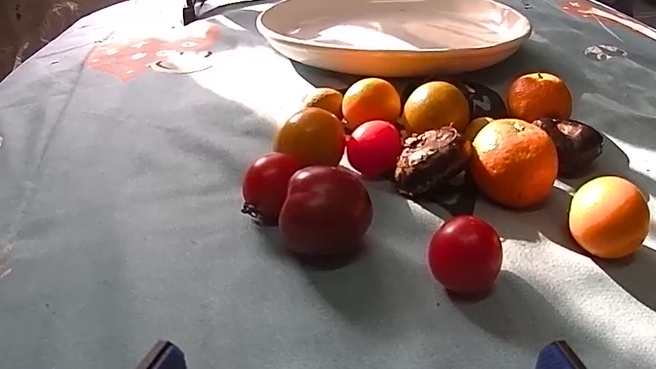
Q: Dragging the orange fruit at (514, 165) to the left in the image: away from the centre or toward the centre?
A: toward the centre
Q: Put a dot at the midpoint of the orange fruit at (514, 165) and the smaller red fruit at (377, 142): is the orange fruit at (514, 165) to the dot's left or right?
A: right
